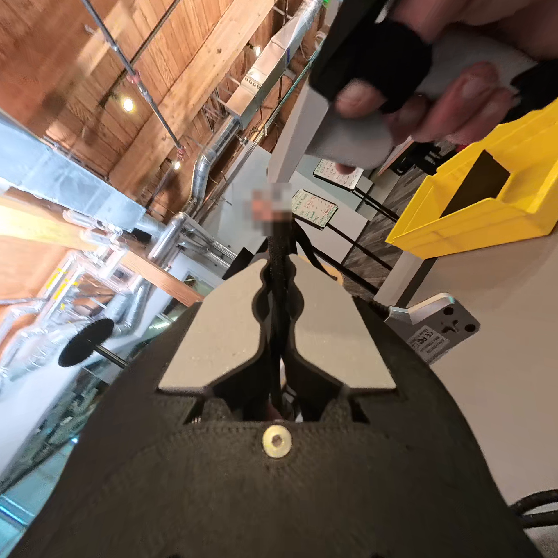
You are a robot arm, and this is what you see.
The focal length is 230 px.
The photo places the spot at (461, 146) at a depth of 2.18 m.
The spot at (344, 285) has a depth from the camera of 3.91 m.
The camera sees the spot at (302, 33) at a depth of 3.37 m.
The 3D distance between the spot at (461, 146) and the spot at (220, 273) comes to 3.99 m.
Looking through the camera, the spot at (220, 273) is about 4.71 m away.
In this image, the depth of the spot at (7, 496) is roughly 3.77 m.
In this photo, of the spot at (421, 75) and the spot at (180, 267), the more distant one is the spot at (180, 267).
A straight line from the spot at (180, 267) to the spot at (421, 75) would be 4.44 m long.
